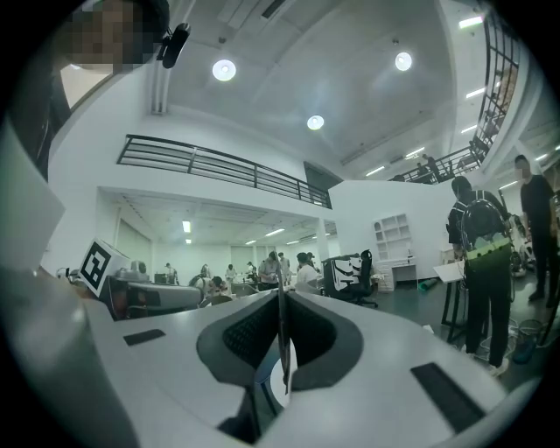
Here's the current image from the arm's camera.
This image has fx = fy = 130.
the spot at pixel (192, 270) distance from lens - 20.1 feet
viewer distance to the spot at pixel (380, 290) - 10.1 feet
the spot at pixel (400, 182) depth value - 10.7 feet
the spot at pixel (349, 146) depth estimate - 19.9 feet
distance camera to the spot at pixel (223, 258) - 23.7 feet
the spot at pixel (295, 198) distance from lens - 14.4 feet
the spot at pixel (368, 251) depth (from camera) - 7.8 feet
